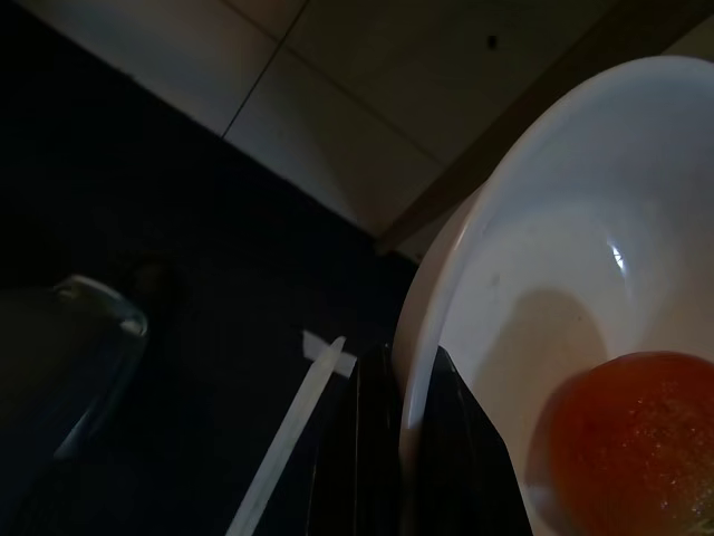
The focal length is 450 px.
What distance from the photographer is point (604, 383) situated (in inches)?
5.02

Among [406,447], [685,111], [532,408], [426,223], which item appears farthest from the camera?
[426,223]

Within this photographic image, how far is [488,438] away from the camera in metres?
0.07

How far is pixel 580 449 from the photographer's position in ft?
0.40

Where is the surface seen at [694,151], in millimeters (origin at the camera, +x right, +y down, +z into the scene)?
(90, -30, 119)

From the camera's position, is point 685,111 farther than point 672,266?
No

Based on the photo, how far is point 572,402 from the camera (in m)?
0.13

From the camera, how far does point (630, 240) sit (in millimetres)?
145

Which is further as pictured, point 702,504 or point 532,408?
point 532,408

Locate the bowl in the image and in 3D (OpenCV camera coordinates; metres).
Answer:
(534, 256), at (0.053, -0.002, 0.132)

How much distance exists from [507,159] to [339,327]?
0.62m

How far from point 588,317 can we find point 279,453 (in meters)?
0.58

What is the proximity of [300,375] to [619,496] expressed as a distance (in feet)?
1.89

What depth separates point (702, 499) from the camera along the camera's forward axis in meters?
0.11

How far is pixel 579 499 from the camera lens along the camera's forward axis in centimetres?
12.2

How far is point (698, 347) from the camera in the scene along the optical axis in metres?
0.15

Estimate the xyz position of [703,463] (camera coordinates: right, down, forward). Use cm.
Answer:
(8.4, 4.9, 10.9)
